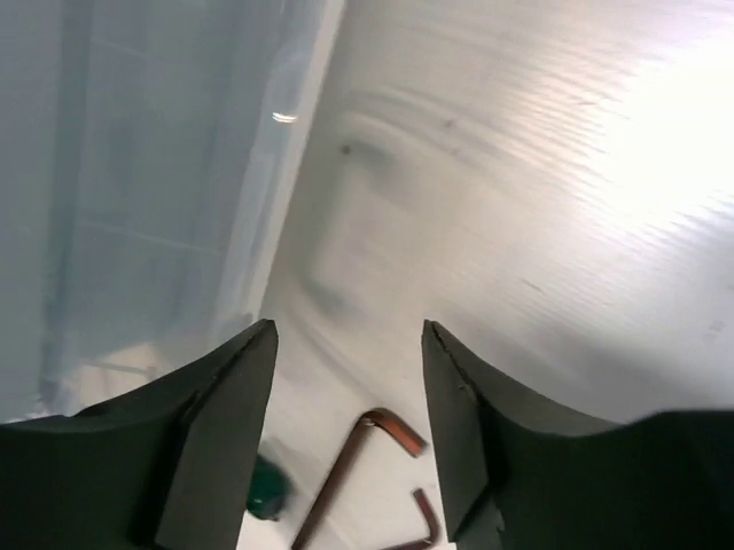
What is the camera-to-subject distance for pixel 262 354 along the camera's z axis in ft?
0.442

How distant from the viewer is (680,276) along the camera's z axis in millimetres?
186

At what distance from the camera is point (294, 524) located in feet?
1.185

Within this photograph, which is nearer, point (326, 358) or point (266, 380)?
point (266, 380)

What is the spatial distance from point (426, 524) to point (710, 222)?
22.7 cm

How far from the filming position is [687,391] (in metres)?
0.189

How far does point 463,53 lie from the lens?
0.233m

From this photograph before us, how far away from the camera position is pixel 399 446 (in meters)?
0.287

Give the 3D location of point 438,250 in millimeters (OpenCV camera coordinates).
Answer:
(40, -18, 255)

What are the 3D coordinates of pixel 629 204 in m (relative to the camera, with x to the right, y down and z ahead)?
(0.115, -0.034, 0.195)

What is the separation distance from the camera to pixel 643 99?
0.187 m

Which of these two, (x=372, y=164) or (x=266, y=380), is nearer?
(x=266, y=380)

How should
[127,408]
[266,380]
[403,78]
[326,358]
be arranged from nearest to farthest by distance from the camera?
[127,408] → [266,380] → [403,78] → [326,358]

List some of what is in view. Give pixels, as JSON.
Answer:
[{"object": "lid", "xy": [139, 172]}]

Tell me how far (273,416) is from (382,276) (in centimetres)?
16.2

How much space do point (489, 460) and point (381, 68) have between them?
247mm

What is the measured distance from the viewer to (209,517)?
0.296 feet

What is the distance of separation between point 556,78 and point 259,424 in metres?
0.197
